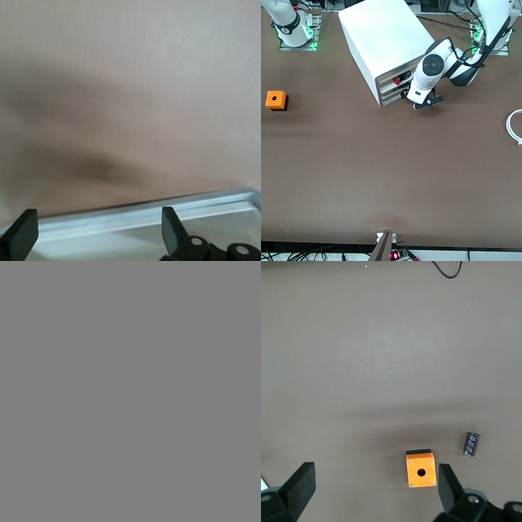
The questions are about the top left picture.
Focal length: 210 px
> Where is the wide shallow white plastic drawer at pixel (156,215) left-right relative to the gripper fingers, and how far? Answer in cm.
Right: 5.5 centimetres
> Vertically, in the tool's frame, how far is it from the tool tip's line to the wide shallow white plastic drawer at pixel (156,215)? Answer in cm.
Down: 2.8 centimetres
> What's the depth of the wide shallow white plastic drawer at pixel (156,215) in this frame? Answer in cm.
21.8 centimetres
